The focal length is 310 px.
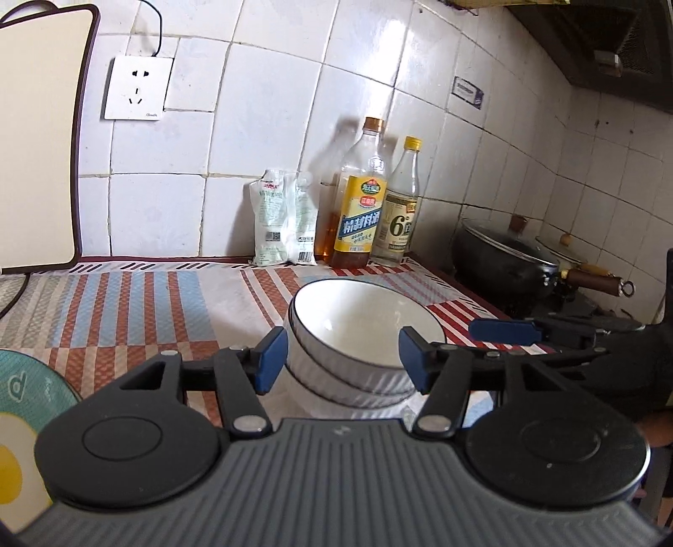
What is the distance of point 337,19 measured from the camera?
0.405 m

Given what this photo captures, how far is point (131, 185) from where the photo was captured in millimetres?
372

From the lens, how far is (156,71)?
0.314m

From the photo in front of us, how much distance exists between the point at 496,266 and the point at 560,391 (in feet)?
1.837

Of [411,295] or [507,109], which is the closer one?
[411,295]

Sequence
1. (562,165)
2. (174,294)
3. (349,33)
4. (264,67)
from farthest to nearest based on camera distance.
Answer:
(562,165) > (349,33) > (264,67) > (174,294)

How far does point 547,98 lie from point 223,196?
1040 mm

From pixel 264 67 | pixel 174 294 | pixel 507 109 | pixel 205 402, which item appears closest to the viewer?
pixel 205 402

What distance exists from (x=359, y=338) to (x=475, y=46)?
70.6 centimetres

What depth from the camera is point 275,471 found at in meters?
0.046

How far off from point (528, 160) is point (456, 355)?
3.346 ft

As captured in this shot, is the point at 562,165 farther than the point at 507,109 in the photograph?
Yes

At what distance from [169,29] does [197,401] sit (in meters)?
0.456

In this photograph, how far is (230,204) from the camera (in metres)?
0.470

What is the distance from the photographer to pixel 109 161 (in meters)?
0.339

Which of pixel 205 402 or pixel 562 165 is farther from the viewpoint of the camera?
pixel 562 165

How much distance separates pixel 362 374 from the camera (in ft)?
0.593

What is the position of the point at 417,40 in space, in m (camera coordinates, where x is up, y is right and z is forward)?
(0.428, 0.153, 0.489)

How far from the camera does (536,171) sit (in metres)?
0.907

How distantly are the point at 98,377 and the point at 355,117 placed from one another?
52.7cm

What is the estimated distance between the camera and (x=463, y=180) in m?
0.720

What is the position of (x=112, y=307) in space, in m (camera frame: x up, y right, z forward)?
(-0.056, -0.266, 0.294)

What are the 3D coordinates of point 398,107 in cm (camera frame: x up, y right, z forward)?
(28.9, 11.2, 54.1)
